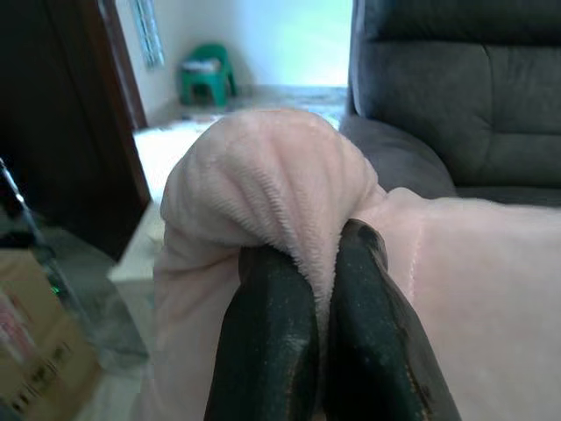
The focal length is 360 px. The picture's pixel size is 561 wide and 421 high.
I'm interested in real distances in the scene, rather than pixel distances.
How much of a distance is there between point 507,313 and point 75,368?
0.998 m

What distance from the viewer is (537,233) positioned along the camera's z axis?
0.372 feet

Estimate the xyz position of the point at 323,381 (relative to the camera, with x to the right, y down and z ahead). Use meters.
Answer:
(0.007, 0.031, 0.064)

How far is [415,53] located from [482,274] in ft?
2.755

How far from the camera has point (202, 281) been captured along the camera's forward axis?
11.6cm

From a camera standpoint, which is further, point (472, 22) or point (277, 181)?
point (472, 22)

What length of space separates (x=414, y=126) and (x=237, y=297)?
85.7cm

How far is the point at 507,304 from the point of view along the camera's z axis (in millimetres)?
99

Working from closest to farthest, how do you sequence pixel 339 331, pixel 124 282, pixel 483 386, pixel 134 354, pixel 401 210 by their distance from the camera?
1. pixel 339 331
2. pixel 483 386
3. pixel 401 210
4. pixel 124 282
5. pixel 134 354

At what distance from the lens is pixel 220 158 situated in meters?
0.080

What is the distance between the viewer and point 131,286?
2.541ft

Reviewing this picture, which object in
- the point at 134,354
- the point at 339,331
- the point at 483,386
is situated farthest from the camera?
the point at 134,354

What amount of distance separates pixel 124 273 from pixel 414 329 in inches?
32.34

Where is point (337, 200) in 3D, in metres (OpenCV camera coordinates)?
(0.011, -0.002, 0.074)

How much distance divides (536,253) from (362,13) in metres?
0.896

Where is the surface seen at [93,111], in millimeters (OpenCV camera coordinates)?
(-482, -244, 898)

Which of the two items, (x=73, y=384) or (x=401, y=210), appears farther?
(x=73, y=384)

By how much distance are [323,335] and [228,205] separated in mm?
32

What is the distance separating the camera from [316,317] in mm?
62

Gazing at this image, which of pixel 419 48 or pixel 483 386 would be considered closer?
pixel 483 386

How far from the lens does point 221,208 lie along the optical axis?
7.7cm

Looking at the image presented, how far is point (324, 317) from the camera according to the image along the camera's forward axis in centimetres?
6.3

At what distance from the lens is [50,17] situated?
80.5 centimetres
